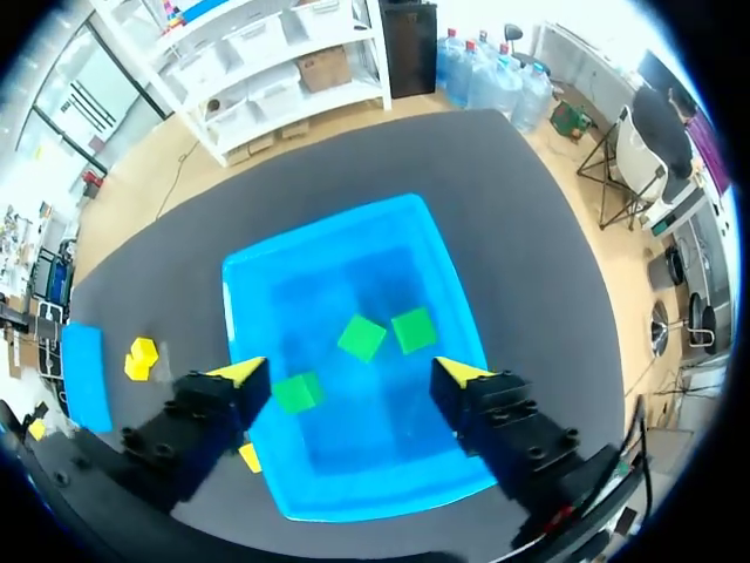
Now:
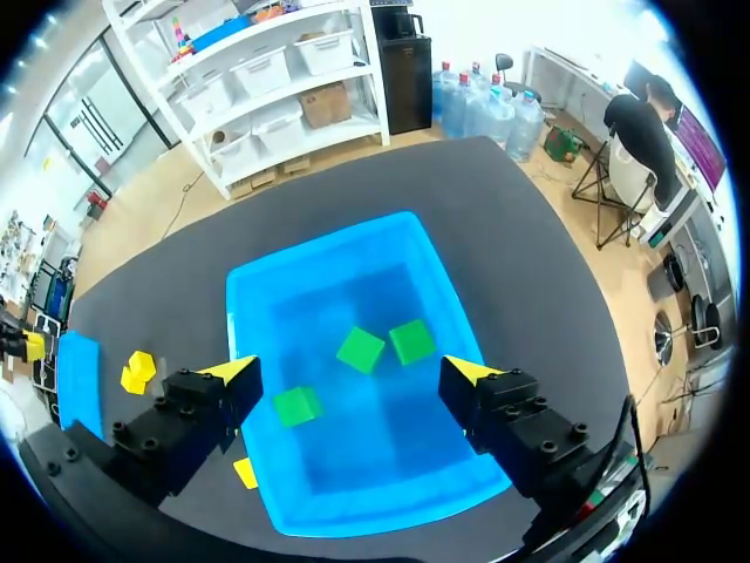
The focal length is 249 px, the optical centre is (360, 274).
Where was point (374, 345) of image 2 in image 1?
[376, 333]
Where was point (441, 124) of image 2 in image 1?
[445, 90]
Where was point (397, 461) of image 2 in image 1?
[396, 446]
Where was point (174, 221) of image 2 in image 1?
[170, 193]
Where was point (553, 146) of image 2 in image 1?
[560, 120]
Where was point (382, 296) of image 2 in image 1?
[384, 280]
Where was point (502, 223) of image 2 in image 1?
[510, 206]
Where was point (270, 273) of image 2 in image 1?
[267, 262]
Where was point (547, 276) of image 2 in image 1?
[553, 265]
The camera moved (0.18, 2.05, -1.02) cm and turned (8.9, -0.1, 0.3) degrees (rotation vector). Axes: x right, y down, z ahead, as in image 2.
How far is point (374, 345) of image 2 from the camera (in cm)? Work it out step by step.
In image 1: (376, 333)
Lens distortion: small
With the camera's turn undone = (376, 333) rotated by (-8.9, 0.1, -0.3) degrees = (378, 376)
Shift in y = 376 - 345 = 31 px
Pixels from centre = 376 - 274 = 102 px
Depth = (focal length * move down - pixels from centre * move ahead) / shift = (249 * 2.05 - 102 * (-1.02)) / 31 = (510.45 - (-104.04)) / 31 = 614.49 / 31 = 19.8 cm
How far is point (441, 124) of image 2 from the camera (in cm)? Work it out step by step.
In image 1: (445, 90)
Lens distortion: too large to triangulate
Depth by eye ≈ 138.9 cm
